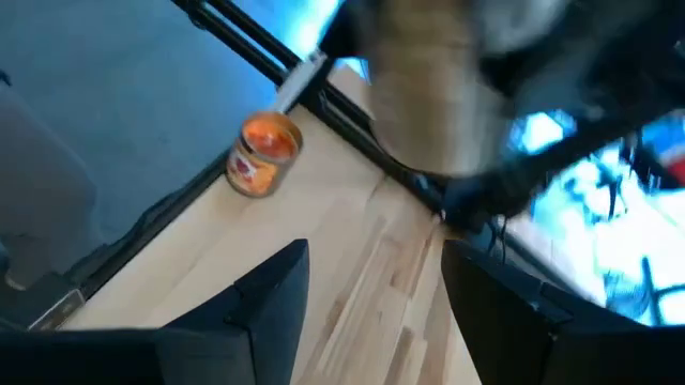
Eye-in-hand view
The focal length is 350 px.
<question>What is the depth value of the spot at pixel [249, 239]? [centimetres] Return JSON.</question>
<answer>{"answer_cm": 42.5}</answer>
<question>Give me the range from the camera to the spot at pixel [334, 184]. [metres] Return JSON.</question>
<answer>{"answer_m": 0.535}</answer>
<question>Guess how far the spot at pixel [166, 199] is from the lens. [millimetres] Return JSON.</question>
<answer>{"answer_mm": 399}</answer>
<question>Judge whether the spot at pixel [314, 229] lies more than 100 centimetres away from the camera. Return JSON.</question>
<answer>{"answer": false}</answer>
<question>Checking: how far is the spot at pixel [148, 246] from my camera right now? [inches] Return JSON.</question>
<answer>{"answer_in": 14.4}</answer>
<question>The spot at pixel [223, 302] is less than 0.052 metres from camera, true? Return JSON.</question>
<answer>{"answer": false}</answer>
